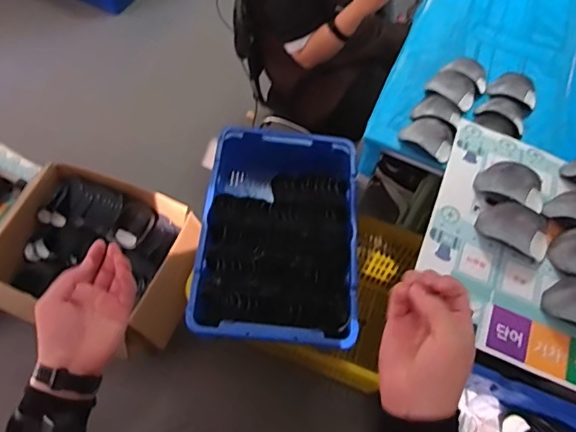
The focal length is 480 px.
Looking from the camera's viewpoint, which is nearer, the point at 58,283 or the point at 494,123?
the point at 58,283

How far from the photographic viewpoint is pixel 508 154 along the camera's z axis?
1107 mm

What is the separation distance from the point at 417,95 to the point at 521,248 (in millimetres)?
594

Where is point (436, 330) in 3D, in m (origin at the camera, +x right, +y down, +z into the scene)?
(0.136, 0.105, 0.442)

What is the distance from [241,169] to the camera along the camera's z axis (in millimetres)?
1590

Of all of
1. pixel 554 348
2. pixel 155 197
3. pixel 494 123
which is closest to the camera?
pixel 554 348

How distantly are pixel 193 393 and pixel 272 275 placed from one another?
66.6cm

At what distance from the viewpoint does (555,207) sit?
1.023 meters

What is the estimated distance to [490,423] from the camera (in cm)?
96.4

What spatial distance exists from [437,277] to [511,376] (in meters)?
0.509

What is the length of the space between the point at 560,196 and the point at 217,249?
2.784 ft

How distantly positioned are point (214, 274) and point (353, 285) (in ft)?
1.233

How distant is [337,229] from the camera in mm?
1393

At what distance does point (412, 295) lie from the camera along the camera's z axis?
0.459m

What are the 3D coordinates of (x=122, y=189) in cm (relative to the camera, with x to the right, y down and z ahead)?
(-52.3, -8.5, 152.6)

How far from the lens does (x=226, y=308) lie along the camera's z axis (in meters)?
1.260

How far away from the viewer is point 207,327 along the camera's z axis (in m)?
1.219

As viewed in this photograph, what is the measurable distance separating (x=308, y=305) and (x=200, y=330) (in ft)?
0.954

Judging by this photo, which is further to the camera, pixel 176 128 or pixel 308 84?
pixel 176 128

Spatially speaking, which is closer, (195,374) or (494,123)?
(494,123)

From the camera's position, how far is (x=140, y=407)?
169.6 cm

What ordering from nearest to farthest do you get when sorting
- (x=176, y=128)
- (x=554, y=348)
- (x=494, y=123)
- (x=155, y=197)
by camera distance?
(x=554, y=348)
(x=494, y=123)
(x=155, y=197)
(x=176, y=128)

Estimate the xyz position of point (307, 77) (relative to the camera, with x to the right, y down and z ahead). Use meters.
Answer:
(0.067, -0.470, 1.647)
